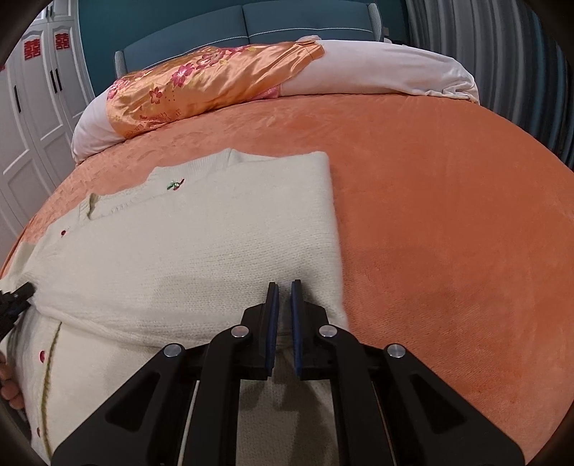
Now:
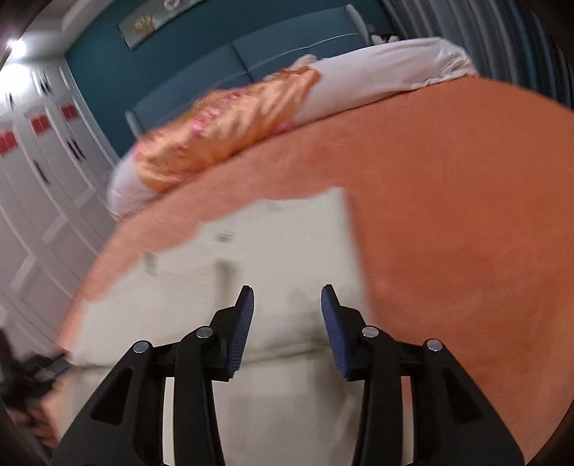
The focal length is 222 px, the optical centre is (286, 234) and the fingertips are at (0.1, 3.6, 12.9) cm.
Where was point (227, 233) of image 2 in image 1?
[181, 181]
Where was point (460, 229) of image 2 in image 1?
[454, 231]
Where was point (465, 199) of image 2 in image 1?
[460, 202]
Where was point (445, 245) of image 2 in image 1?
[435, 244]
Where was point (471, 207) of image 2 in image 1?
[466, 212]
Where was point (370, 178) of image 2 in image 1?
[358, 157]
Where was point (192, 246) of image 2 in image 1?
[140, 191]
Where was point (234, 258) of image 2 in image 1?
[181, 209]
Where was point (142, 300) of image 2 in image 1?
[70, 244]
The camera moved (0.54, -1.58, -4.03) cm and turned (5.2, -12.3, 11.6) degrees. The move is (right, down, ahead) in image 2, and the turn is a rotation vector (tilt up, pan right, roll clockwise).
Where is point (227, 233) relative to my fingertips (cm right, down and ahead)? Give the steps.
Same point in image 1: (181, 181)
Lens distortion: too large to triangulate
Depth ≈ 28.2 cm
Right of the camera ≈ -7.7 cm
Down from the camera ≈ 0.0 cm
From the fingertips = (right, down, depth) − fingertips = (-7.7, 0.0, 28.2) − (0.1, 3.6, 12.9) = (-7.8, -3.6, 15.3) cm
Between the fingers? no
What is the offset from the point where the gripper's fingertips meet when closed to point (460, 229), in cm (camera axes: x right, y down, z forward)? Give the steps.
Same point in image 1: (454, 231)
Lens distortion: noticeable, but triangulation still works here
Corrected for the turn = (454, 231) rotated by (-5.2, 12.3, -11.6) degrees = (541, 206)
Shift in x = 541 − 460 = 81 px
Pixels from centre = 541 − 286 = 255 px
Depth = (focal length × move right − pixels from centre × move ahead) ÷ shift = (222 × 0.54 − 255 × (-4.03)) ÷ 81 = (119.88 − (-1027.65)) ÷ 81 = 1147.53 ÷ 81 = 14.2 cm
Right of the camera ≈ 14.4 cm
Down from the camera ≈ -0.4 cm
From the fingertips = (right, down, depth) − fingertips = (14.4, -0.4, 14.2) − (0.1, 3.6, 12.9) = (14.3, -4.0, 1.3) cm
Between the fingers? no
